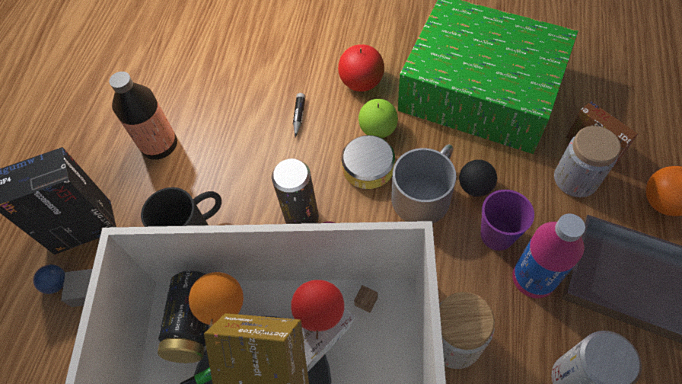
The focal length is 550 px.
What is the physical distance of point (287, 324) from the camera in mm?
523

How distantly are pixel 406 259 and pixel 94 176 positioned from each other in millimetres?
542

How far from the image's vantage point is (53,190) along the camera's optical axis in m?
0.73

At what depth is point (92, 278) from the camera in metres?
0.64

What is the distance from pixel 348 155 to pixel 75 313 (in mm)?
465

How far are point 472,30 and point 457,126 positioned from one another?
15.9cm

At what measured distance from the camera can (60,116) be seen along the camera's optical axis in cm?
98.0

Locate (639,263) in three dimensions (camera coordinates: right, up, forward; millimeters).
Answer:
(427, -102, 785)

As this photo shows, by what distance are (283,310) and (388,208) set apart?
8.80 inches

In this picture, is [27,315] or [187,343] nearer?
[187,343]

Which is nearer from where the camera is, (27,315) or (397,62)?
(27,315)

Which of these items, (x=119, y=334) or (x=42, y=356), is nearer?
(x=119, y=334)

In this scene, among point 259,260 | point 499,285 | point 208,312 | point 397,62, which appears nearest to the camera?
point 208,312

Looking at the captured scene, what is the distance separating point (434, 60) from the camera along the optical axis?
87.1 cm

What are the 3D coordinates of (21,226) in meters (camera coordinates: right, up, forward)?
(-0.443, -0.048, 0.761)

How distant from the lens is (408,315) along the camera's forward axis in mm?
766

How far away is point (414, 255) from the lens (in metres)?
0.72

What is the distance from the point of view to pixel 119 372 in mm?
686

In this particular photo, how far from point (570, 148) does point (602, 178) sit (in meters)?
0.07

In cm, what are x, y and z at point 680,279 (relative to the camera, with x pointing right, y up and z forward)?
(47.7, -12.2, 77.0)

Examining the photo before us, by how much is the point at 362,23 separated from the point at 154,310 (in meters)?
0.64

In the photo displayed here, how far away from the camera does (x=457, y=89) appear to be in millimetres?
840

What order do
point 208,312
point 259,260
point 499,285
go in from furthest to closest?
point 499,285 → point 259,260 → point 208,312
